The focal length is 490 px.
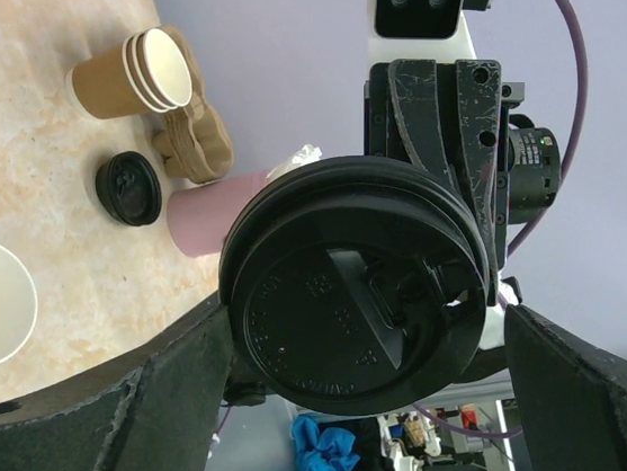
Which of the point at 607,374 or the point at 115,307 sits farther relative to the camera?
the point at 115,307

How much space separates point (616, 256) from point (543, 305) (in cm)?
14.9

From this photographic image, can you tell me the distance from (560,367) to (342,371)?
6.9 cm

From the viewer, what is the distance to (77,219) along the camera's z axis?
1.877 ft

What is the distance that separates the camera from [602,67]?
72.0 centimetres

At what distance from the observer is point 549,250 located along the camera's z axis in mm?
802

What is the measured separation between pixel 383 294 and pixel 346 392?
0.117ft

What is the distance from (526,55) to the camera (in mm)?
745

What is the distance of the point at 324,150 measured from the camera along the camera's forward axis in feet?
2.90

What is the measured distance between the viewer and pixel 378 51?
0.25 m

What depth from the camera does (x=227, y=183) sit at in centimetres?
72.1

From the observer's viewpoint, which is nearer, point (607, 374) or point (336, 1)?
point (607, 374)

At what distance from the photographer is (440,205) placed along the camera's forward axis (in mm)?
137

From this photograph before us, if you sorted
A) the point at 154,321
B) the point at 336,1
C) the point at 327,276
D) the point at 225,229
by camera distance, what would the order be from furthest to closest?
the point at 336,1 → the point at 225,229 → the point at 154,321 → the point at 327,276

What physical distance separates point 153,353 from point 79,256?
1.674 ft

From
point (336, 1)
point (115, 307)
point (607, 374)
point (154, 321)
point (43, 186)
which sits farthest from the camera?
point (336, 1)

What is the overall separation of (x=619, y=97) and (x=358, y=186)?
780mm

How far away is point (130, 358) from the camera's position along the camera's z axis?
0.333 feet

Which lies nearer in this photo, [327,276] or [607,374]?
[607,374]

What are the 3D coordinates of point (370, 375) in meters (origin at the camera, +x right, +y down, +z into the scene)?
(0.018, 0.044, 0.149)

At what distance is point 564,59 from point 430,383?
0.76 m

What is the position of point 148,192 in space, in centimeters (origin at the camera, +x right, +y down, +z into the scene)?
(-21.3, -5.6, 66.0)

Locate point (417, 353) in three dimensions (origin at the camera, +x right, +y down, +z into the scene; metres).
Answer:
(0.032, 0.036, 0.147)
